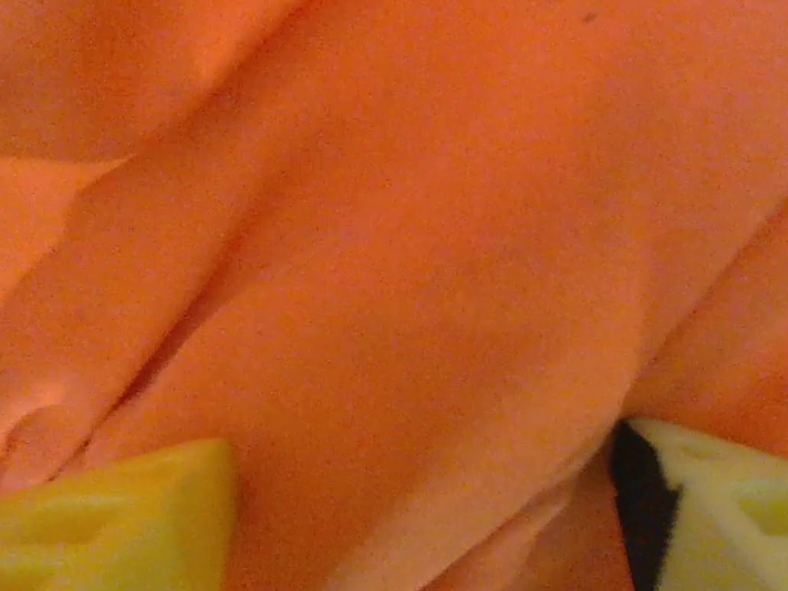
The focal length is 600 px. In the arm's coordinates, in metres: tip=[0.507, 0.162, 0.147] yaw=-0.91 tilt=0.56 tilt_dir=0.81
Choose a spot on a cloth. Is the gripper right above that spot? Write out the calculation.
Cloth: pixel (389, 173)
Where the gripper would land: (422, 451)
Gap right in the picture ~ -0.004 m
Gap up in the picture ~ 0.042 m
Picture right, in the arm's axes = (cos(yaw), sin(yaw)) = (cos(-0.91), sin(-0.91)) = (0.614, -0.790)
Picture up, in the arm's axes = (-sin(yaw), cos(yaw)) = (0.790, 0.614)
Move = gap right * picture right + gap up * picture up = -0.004 * (0.614, -0.790) + 0.042 * (0.790, 0.614) = (0.031, 0.029) m
New position = tip + move = (0.507, 0.162) + (0.031, 0.029) = (0.538, 0.191) m
Distance to move = sqrt(0.031**2 + 0.029**2) = 0.042 m
Lined up (within 0.02 m)? 0.042 >= 0.02, so no
